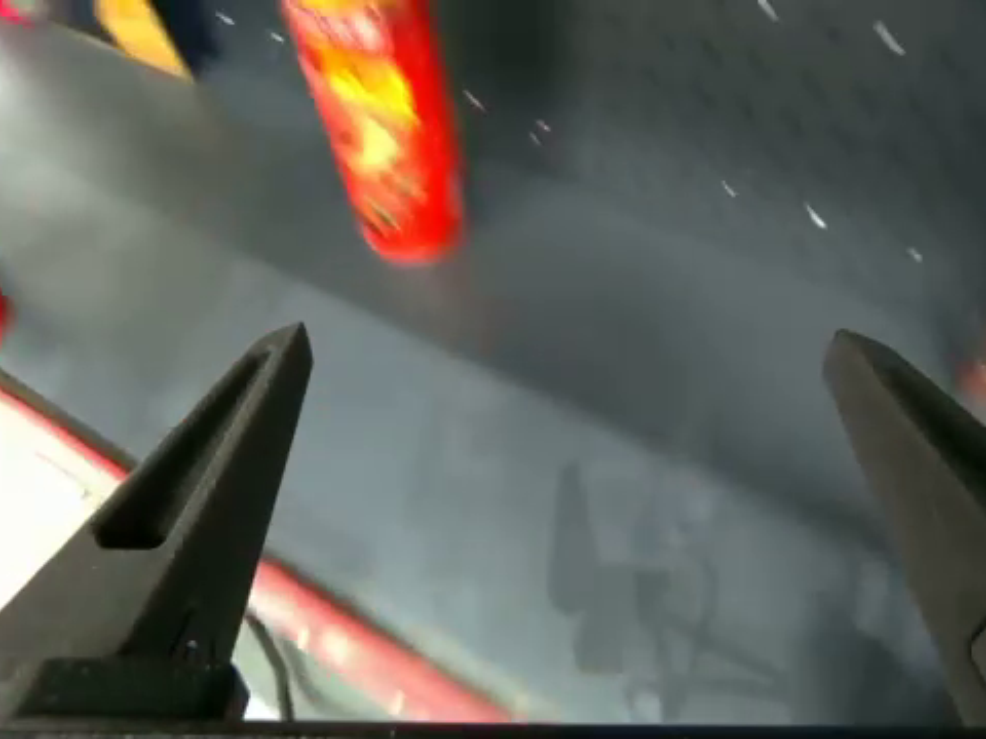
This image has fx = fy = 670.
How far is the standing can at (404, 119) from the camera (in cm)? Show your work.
Real size ≈ 6.8 cm
Opposite edges: (330, 137), (452, 108)
Size in the image = √((452 − 330)² + (137 − 108)²) = 125 px
Depth = focal length × real size / size in the image = 670 × 6.8 / 125 = 36.4 cm
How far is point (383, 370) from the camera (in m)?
0.41
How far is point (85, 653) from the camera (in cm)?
6.3
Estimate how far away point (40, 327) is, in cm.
42.2
